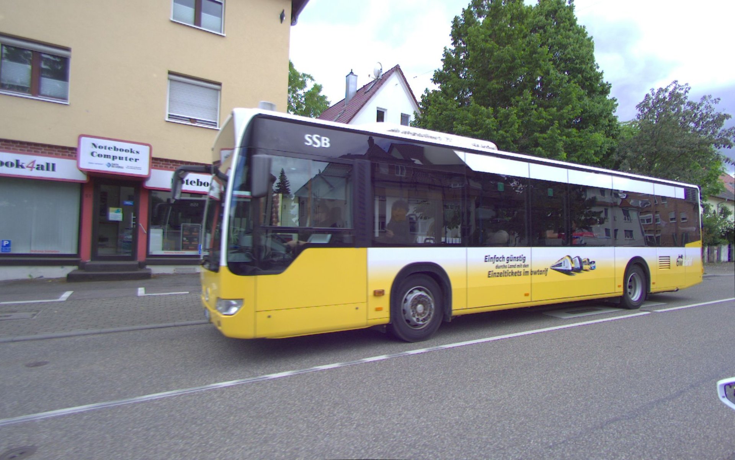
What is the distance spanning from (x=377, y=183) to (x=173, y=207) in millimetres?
14263

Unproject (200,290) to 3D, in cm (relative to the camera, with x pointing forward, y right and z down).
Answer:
(900, -407, 132)

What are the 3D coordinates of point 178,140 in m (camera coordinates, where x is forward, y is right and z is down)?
(10.99, -5.61, -2.57)

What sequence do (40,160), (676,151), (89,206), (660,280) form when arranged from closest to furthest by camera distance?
(660,280)
(40,160)
(89,206)
(676,151)

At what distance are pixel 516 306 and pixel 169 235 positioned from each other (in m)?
12.8

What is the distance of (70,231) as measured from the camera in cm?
1003

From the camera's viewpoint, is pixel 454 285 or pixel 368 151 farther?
pixel 454 285

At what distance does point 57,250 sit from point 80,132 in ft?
9.94

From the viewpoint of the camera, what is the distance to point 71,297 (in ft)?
25.6

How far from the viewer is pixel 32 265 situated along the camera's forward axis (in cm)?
941

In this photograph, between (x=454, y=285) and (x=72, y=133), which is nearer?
(x=454, y=285)

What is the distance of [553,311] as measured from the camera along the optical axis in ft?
25.5

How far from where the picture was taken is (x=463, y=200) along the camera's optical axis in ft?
29.4

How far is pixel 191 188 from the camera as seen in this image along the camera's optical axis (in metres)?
11.2

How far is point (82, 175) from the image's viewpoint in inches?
385

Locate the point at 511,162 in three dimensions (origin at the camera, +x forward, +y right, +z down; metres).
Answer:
(6.40, 2.40, -1.14)

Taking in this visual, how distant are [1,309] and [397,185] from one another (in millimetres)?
7413

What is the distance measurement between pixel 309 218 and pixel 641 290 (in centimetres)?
837

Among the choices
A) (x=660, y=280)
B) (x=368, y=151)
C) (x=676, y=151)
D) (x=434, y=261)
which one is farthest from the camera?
(x=676, y=151)

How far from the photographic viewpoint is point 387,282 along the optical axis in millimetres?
5066

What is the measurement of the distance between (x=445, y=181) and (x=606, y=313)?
4.14 metres

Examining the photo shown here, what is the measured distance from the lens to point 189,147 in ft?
36.6

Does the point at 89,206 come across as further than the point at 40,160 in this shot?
Yes
